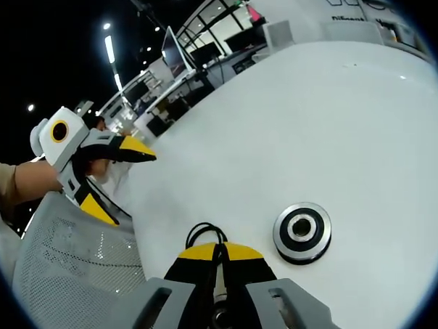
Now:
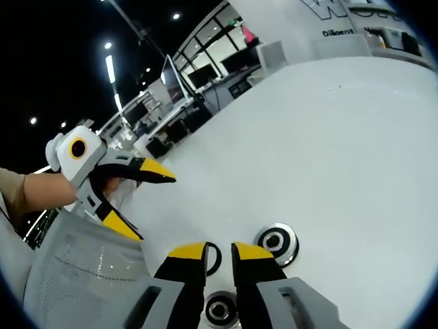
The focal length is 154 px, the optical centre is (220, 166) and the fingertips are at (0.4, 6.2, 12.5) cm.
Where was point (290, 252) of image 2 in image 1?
[323, 243]
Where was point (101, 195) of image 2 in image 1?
[83, 178]
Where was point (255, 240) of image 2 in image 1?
[276, 225]
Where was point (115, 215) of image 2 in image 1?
[92, 198]
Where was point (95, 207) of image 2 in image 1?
[74, 191]
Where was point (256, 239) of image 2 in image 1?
[277, 223]
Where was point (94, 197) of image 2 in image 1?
[74, 180]
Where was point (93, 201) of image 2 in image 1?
[73, 185]
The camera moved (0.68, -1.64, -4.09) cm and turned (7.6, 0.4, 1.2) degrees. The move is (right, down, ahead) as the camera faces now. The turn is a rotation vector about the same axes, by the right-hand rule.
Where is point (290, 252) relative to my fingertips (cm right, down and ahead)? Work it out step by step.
In image 1: (323, 243)
Lens distortion: too large to triangulate
Estimated depth ≈ 10.8 cm
Right of the camera ≈ 6.1 cm
Down from the camera ≈ 7.5 cm
Offset = (right, down, depth) - fingertips = (6.1, 7.5, 10.8) - (0.4, 6.2, 12.5) = (5.7, 1.3, -1.7) cm
Between the fingers? no
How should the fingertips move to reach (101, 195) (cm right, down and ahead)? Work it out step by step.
In image 1: (83, 178)
Lens distortion: too large to triangulate
Estimated depth ≈ 15.4 cm
Right of the camera ≈ -15.4 cm
Down from the camera ≈ 3.8 cm
Offset = (right, down, depth) - fingertips = (-15.4, 3.8, 15.4) - (0.4, 6.2, 12.5) = (-15.8, -2.4, 2.9) cm
Between the fingers? no
